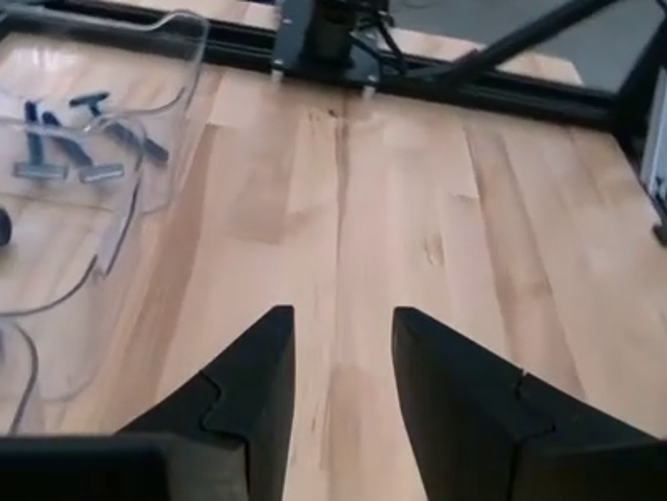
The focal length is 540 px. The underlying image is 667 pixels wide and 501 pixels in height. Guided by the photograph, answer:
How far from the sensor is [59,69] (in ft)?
1.803

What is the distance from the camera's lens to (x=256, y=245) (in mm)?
435

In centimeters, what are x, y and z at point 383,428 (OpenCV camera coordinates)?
(3.1, 11.4, 34.9)

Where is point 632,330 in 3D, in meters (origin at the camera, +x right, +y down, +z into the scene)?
(0.242, 0.065, 0.453)

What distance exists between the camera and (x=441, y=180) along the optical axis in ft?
1.776

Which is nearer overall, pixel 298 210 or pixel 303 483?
pixel 303 483

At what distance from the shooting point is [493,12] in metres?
3.097

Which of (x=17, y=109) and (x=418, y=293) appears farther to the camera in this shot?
(x=17, y=109)

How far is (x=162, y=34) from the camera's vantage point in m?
0.606

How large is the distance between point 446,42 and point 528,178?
0.952ft

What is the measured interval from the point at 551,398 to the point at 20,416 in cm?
31.4

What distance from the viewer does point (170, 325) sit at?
36.9cm

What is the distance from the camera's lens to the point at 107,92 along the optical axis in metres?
0.514

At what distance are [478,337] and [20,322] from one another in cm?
32.5

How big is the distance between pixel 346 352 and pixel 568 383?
6.45 inches

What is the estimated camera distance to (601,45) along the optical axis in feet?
10.001

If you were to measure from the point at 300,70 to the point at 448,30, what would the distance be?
8.241ft

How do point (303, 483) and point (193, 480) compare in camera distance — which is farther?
point (303, 483)

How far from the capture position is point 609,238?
530mm

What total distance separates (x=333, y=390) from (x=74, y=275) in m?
0.205

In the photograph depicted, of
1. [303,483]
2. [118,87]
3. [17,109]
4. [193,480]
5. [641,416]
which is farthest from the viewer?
[118,87]

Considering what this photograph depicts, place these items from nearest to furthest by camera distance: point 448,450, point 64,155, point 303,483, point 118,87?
point 448,450 → point 303,483 → point 64,155 → point 118,87

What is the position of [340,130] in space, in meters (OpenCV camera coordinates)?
(0.006, -0.126, 0.568)
